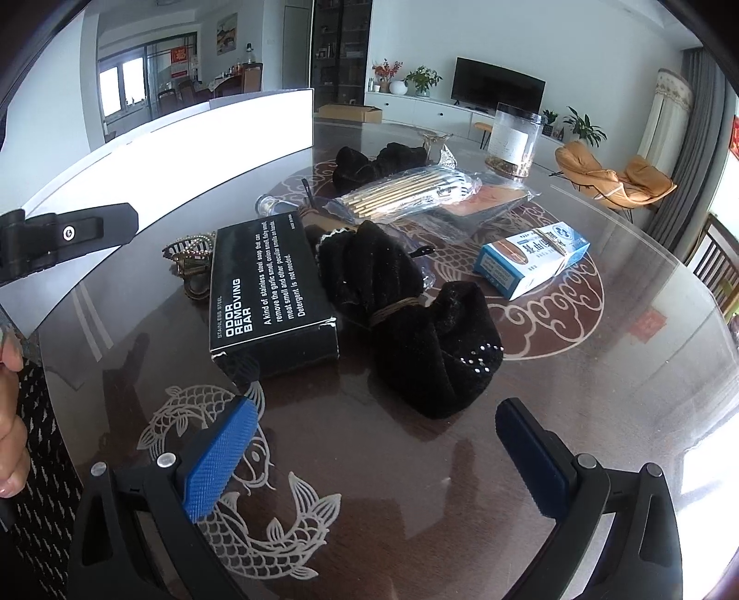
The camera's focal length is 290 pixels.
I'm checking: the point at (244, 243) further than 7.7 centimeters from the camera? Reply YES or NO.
YES.
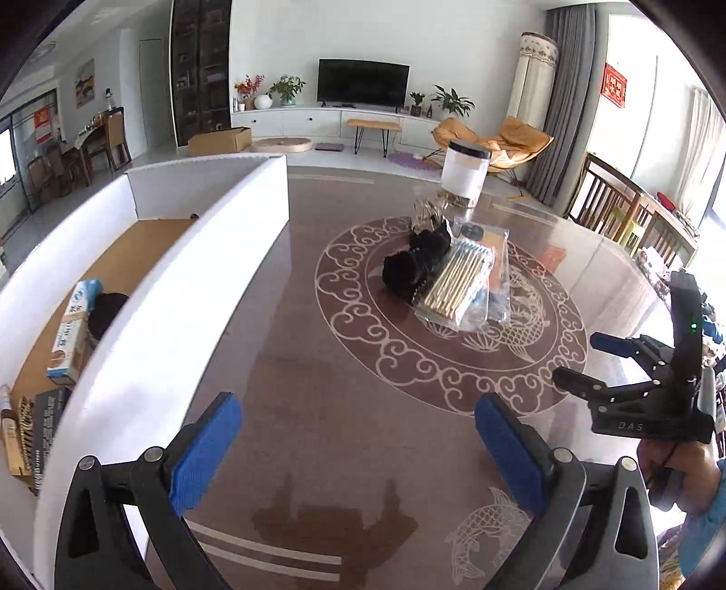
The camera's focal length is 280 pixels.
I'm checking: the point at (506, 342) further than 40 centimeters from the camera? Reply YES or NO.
NO.
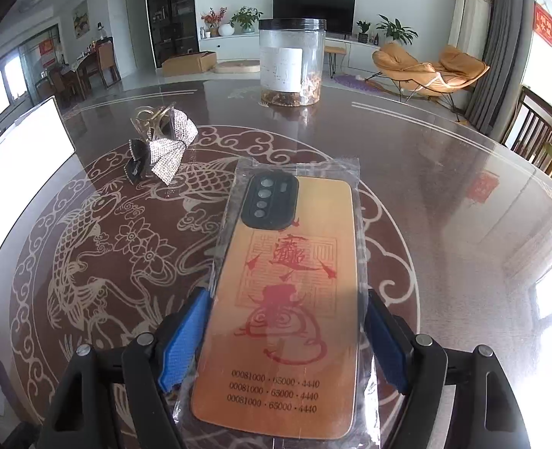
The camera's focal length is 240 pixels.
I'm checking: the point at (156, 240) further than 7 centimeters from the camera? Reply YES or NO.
YES.
